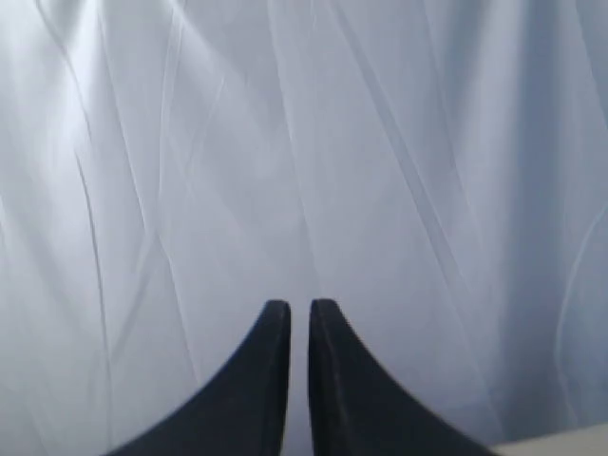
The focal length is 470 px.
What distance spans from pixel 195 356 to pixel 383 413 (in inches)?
32.99

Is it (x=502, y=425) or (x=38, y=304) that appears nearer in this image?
(x=502, y=425)

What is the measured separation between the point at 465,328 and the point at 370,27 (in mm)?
550

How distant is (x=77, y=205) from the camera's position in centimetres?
86.7

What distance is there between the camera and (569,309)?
79.9cm

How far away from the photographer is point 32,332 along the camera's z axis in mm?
875

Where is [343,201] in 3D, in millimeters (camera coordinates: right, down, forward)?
(73, -11, 833)

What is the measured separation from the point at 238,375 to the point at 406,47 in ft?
2.713

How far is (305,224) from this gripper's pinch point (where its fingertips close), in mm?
715

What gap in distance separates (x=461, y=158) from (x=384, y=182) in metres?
0.140

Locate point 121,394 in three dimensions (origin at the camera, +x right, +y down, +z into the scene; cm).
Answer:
(-32.9, 33.9, 85.7)

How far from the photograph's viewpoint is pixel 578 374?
792mm

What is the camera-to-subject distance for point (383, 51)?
2.709ft

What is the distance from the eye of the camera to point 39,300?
873 mm

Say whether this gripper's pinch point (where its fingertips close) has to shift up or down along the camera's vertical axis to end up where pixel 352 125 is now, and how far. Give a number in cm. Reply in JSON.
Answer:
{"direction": "up", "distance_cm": 17.8}

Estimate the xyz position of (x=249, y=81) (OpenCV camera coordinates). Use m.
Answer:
(-0.095, -0.227, 0.839)

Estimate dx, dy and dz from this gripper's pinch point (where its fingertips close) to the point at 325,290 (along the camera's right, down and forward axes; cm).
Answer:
(4.1, 11.4, 71.0)

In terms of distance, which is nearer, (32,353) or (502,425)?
(502,425)

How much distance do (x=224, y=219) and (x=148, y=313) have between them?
22.2cm

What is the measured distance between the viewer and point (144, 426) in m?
0.849

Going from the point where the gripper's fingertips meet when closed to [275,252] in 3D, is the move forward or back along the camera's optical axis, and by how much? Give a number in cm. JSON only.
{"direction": "forward", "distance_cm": 71.8}

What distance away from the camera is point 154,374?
85.3cm

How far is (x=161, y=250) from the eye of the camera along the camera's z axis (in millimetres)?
856

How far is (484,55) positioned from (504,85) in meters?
0.063
